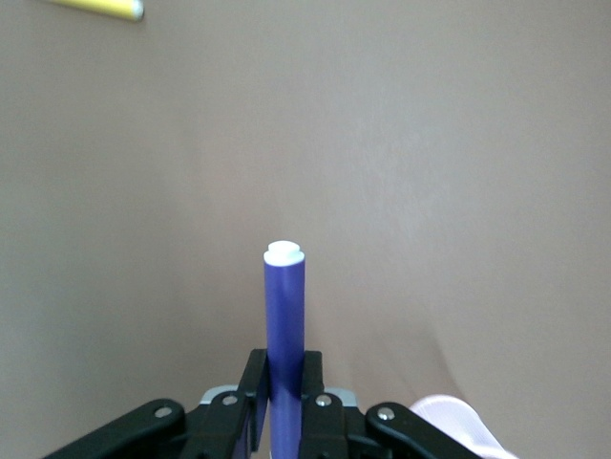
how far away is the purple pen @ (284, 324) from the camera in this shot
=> ~14.1 centimetres
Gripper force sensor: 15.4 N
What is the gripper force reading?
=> 15.4 N
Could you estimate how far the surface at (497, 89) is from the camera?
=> ~35.1 centimetres
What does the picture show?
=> A black gripper holds an upright purple marker-like object with a white end over a plain greyish-beige surface, with part of a yellow object at the top left and a white object at the bottom right.
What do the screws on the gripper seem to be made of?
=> Metal
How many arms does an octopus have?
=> Eight
